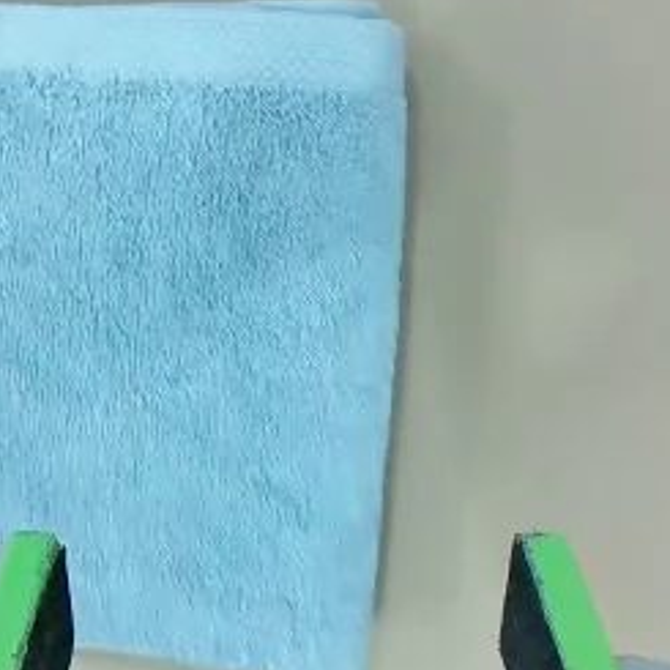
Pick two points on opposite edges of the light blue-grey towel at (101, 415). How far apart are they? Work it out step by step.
Actual span: about 17.6 cm
Edges: (101, 9), (101, 646)
Span in the image = 646 - 9 = 637 px
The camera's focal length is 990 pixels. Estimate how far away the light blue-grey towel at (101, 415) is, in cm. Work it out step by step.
Depth = focal length * actual span / span in the image = 990 * 17.6 / 637 = 27.4 cm
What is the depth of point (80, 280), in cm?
26.2
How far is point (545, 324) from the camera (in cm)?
25.5
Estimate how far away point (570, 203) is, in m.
0.250
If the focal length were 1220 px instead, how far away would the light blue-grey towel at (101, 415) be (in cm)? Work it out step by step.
Depth = focal length * actual span / span in the image = 1220 * 17.6 / 637 = 33.7 cm
